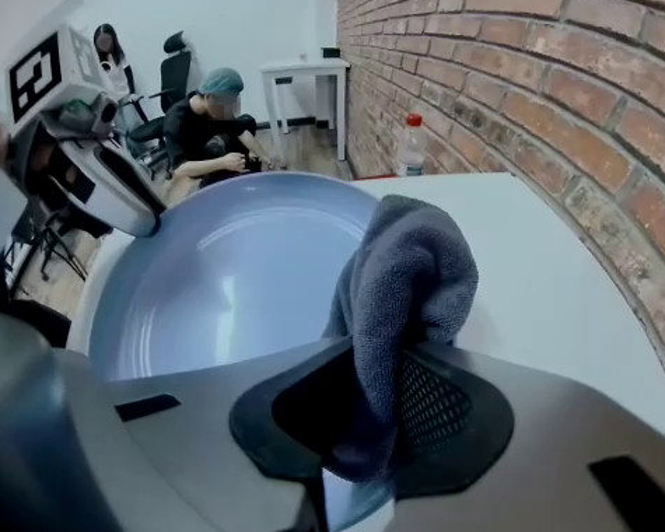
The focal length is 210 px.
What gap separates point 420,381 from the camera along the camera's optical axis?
7.9 centimetres

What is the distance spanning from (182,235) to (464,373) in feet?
0.751

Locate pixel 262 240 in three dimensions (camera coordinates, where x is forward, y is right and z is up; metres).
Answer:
(0.185, -0.062, 0.022)

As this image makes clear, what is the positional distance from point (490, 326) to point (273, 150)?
6.774 feet

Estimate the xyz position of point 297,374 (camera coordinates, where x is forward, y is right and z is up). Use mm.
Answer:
(74, -13, -38)

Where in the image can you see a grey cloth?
(403, 280)

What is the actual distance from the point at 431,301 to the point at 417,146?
414mm

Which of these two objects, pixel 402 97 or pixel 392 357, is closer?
pixel 392 357

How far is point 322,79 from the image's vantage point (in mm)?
1583

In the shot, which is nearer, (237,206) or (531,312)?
(531,312)

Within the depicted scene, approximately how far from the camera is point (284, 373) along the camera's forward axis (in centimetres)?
7.5

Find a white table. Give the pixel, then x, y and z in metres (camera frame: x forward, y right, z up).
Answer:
[543,280], at (0.145, 0.201, -0.023)

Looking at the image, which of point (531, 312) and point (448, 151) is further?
point (448, 151)

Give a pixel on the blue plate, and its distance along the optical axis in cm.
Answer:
[223, 280], 17.6 cm

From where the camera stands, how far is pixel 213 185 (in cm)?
18.6

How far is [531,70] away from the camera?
14.0cm

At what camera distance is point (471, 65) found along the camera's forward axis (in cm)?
24.1

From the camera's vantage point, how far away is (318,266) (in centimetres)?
16.7

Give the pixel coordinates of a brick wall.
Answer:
(599, 56)

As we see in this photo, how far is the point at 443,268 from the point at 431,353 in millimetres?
39

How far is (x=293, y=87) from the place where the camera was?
1754mm
